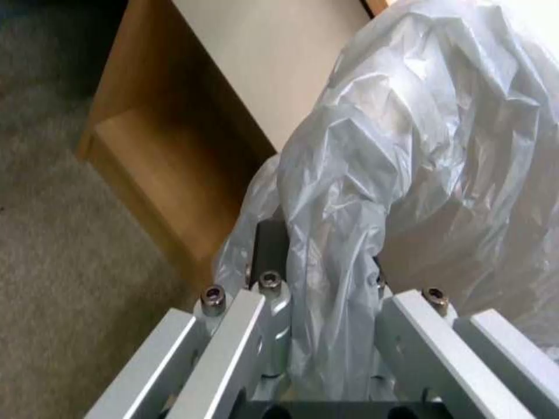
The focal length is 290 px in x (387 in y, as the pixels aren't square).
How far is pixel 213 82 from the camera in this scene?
0.671 metres

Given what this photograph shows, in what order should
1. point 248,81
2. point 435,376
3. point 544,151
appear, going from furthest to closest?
point 248,81 > point 544,151 > point 435,376

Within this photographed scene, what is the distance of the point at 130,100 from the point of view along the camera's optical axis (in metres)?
0.463

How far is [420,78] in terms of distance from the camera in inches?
4.36

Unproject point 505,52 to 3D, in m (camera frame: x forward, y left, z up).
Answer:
(0.109, -0.087, 0.046)

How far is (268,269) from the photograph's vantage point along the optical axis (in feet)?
0.347

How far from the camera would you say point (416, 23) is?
112mm

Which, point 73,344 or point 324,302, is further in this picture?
point 73,344

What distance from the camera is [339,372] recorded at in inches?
3.64

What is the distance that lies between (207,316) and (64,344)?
0.378 metres

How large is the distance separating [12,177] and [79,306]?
0.161m

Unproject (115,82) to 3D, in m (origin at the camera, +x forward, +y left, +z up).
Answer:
(0.395, 0.233, 0.133)

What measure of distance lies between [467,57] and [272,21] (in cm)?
21.4

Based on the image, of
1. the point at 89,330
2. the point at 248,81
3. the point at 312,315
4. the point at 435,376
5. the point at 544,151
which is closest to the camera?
the point at 435,376

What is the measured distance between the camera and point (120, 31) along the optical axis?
1.159 ft

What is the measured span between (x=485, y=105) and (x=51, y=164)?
0.530m

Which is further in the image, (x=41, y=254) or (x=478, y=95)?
(x=41, y=254)

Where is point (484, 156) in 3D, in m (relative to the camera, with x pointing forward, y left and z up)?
(0.123, -0.089, 0.017)

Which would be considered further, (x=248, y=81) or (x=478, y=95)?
(x=248, y=81)

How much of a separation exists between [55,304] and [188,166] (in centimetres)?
25.4

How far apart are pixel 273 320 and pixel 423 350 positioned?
0.142ft

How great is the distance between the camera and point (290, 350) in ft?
0.327

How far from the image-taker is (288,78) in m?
0.299
